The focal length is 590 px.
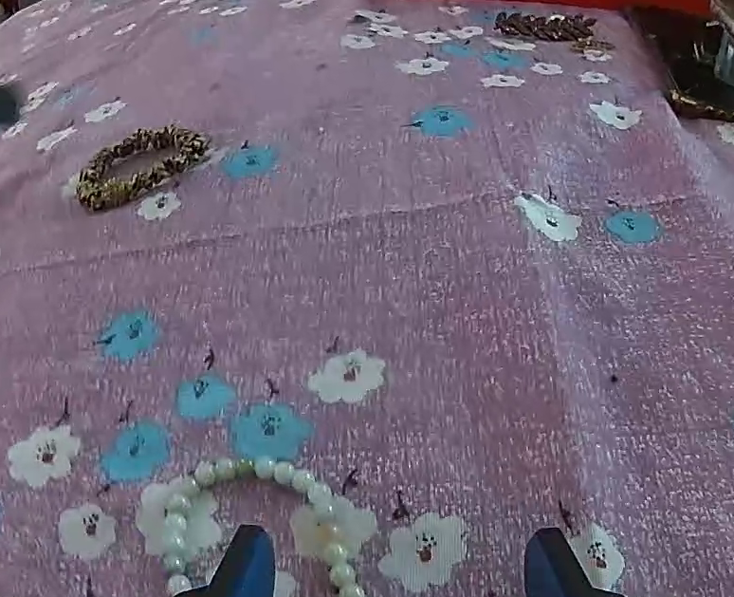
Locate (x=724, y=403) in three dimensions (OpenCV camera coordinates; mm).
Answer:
(103, 27, 143)

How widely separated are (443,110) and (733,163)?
0.449ft

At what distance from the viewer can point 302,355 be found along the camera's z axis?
17.3cm

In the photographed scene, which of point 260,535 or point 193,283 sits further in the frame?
point 193,283

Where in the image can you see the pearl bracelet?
(275, 569)

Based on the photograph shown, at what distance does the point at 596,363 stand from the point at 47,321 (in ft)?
0.638

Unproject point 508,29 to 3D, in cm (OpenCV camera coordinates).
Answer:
(8.3, -16.6, 32.2)

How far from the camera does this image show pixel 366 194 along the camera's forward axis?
224mm

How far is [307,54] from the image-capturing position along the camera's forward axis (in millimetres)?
333

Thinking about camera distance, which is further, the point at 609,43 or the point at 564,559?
the point at 609,43

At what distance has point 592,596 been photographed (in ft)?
0.267

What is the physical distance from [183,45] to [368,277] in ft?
0.982

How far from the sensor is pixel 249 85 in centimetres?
31.2

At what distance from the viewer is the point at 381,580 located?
0.407 ft

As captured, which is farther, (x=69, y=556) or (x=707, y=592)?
(x=69, y=556)

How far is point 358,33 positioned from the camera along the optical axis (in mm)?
347

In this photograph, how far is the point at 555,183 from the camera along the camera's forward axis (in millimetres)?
217

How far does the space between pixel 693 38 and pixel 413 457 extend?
0.338m
